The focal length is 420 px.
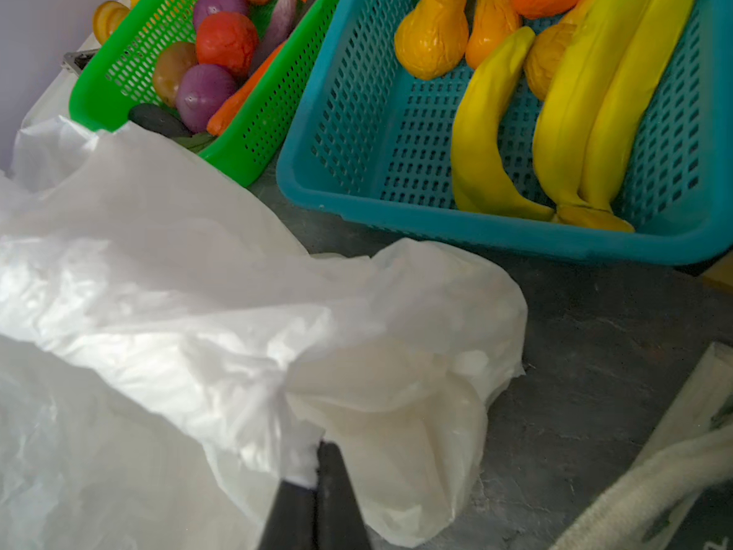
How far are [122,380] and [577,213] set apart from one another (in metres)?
0.263

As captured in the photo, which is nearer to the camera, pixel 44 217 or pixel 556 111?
pixel 44 217

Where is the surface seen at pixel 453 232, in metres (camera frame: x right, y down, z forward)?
(0.049, -0.025, 0.253)

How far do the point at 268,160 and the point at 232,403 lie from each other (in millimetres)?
376

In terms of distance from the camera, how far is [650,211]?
0.935 ft

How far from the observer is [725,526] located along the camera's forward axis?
0.181m

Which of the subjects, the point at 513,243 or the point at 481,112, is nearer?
the point at 513,243

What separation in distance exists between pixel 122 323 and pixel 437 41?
374 mm

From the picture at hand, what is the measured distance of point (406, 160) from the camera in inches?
15.53

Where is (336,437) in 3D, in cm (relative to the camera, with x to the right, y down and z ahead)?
(-0.9, 3.9, 11.4)

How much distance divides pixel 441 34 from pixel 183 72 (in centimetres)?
29.7

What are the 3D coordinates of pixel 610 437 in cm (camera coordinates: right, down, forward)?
(14.9, 9.3, 29.6)

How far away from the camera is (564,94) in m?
0.312

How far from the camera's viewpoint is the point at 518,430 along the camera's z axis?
308 millimetres

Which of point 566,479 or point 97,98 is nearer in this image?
point 566,479

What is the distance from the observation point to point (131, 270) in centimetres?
8.9

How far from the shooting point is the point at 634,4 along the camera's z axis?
27.5 centimetres

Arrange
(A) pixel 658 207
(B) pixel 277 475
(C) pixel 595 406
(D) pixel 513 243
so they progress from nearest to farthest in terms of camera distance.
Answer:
(B) pixel 277 475 < (D) pixel 513 243 < (A) pixel 658 207 < (C) pixel 595 406

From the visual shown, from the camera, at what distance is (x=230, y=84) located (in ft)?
1.399

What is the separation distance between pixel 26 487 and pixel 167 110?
44.4 cm

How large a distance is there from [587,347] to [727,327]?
80 millimetres

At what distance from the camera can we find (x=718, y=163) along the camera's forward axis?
0.229 m

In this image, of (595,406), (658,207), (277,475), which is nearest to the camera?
(277,475)
